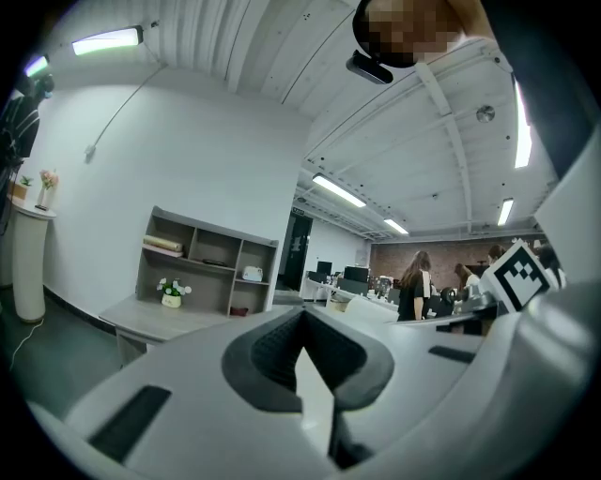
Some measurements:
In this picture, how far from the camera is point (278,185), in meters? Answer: 1.1 m
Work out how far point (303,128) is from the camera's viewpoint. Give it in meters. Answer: 1.3 m
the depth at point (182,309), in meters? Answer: 0.7 m
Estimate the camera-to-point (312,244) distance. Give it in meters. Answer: 4.3 m
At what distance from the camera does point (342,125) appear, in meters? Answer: 1.4 m
